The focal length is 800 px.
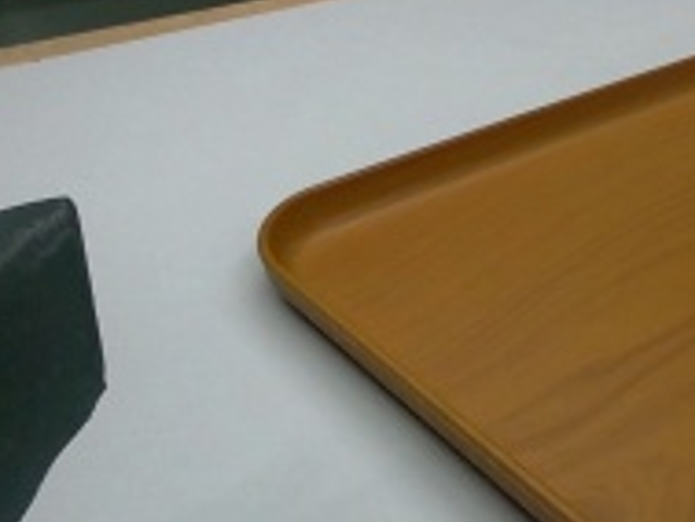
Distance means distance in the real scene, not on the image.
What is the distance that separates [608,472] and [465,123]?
0.195 m

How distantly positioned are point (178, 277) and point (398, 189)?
7.6 centimetres

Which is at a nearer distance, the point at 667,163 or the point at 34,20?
the point at 667,163

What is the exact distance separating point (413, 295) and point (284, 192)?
0.081 meters

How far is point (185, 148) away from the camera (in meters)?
0.319

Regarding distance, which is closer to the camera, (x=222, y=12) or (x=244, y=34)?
(x=244, y=34)

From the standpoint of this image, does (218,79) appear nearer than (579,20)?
Yes

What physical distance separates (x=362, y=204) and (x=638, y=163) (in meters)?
0.106

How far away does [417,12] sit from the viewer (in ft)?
1.538

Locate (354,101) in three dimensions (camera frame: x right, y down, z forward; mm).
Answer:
(4, -71, 354)

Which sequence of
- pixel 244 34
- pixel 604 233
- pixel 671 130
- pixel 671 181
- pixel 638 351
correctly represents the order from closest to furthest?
1. pixel 638 351
2. pixel 604 233
3. pixel 671 181
4. pixel 671 130
5. pixel 244 34

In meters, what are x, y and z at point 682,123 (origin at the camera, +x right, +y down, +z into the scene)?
(0.136, -0.056, 0.310)

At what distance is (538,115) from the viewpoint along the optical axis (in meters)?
0.295

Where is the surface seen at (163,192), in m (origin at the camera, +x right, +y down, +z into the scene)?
(-0.063, -0.024, 0.288)

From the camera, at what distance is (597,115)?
0.310 meters

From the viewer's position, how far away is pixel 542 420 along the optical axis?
0.177m

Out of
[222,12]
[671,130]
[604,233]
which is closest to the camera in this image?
[604,233]

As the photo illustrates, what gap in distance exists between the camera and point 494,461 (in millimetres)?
156

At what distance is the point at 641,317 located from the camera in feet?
0.675

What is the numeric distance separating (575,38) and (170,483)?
1.094 ft

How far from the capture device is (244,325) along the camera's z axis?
220mm

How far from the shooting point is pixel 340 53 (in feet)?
1.345

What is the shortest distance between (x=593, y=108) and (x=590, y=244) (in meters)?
0.093
